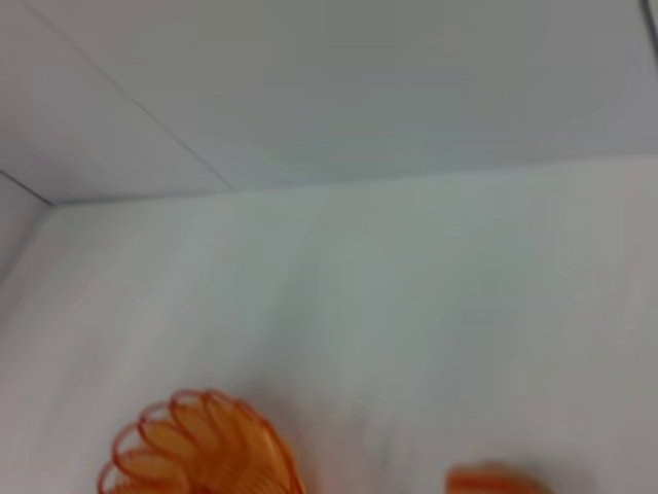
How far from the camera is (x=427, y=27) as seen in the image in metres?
0.33

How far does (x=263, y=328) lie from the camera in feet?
1.57

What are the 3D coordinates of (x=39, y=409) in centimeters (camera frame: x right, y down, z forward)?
(-27.9, 15.1, 59.2)

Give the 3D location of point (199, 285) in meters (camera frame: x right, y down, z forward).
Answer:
(-0.121, 0.033, 0.554)

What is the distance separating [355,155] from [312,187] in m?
0.08

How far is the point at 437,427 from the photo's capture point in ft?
1.18

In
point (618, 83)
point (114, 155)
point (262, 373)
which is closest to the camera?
point (618, 83)

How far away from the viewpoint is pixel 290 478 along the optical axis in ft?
1.26

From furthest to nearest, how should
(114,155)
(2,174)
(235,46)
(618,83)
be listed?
(2,174)
(114,155)
(235,46)
(618,83)

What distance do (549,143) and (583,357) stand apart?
13.7 cm

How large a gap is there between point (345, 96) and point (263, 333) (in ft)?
0.62

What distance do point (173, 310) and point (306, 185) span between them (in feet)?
0.54

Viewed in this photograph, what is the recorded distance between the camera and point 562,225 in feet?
1.26

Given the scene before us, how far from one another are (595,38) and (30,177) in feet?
2.10

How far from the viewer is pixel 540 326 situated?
357 millimetres

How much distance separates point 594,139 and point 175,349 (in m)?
0.36

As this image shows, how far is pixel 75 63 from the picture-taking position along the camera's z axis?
18.48 inches

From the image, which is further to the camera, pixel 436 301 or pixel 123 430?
pixel 123 430

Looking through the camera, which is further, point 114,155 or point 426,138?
point 114,155

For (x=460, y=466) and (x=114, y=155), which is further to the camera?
(x=114, y=155)

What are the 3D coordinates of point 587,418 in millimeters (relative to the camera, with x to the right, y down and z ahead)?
(127, 86, 318)

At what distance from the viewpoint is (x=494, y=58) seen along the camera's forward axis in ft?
1.12

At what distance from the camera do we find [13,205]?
2.727 ft
